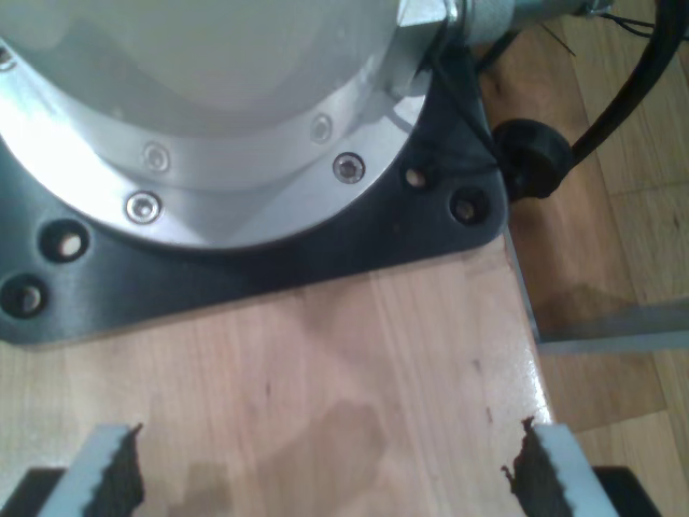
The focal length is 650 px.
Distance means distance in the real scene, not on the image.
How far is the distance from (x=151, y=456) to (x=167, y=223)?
62 mm

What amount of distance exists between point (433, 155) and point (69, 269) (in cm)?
10.1

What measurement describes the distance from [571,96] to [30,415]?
956mm

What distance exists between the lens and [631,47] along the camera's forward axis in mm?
1008

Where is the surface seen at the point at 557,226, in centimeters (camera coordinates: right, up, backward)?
(29.7, 5.2, -92.9)

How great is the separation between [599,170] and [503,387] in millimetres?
839

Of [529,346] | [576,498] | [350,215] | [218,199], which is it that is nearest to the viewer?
[576,498]

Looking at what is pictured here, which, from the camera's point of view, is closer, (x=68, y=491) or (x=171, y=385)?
(x=68, y=491)

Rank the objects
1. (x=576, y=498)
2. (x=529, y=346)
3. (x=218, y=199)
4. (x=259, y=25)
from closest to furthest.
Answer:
(x=259, y=25) → (x=576, y=498) → (x=218, y=199) → (x=529, y=346)

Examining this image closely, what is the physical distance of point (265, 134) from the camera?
0.105m

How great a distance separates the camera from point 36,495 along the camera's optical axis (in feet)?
0.358

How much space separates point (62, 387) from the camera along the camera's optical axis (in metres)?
0.173

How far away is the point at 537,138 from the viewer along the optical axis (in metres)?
0.187

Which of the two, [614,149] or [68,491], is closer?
[68,491]

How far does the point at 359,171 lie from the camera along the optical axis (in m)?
0.165

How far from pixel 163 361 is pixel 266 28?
12.1 cm

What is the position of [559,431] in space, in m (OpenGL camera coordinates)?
(0.039, -0.031, -0.121)

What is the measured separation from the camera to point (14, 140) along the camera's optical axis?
16.4cm

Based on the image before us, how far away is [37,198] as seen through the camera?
0.534ft

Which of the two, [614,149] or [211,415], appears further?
[614,149]

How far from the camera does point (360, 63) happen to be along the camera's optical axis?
0.097 m

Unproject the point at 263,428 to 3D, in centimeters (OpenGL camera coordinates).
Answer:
(-2.2, -4.5, -17.9)

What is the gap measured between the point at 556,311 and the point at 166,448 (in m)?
0.811
